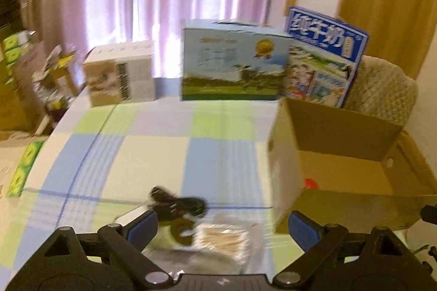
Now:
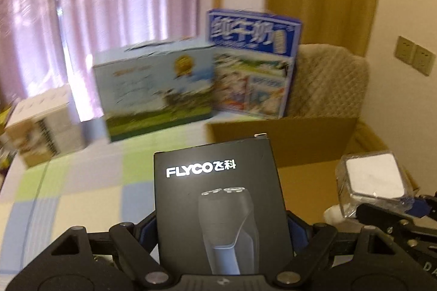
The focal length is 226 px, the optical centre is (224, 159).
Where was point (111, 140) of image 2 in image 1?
[182, 99]
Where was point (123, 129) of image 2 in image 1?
[196, 90]
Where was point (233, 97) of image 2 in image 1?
[298, 86]
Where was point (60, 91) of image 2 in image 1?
[143, 44]
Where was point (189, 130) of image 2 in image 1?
[255, 105]
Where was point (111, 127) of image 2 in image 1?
[185, 87]
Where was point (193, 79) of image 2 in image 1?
[269, 61]
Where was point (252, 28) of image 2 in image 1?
[327, 30]
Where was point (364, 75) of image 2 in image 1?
[412, 96]
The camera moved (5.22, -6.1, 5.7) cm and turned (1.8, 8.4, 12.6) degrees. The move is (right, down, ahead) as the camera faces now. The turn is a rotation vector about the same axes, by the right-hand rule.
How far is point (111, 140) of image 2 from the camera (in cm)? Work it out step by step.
In image 1: (182, 99)
Lens distortion: too large to triangulate
Estimated depth: about 50.2 cm
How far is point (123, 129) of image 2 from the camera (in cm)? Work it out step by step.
In image 1: (196, 90)
Lens distortion: too large to triangulate
Estimated depth: about 49.8 cm
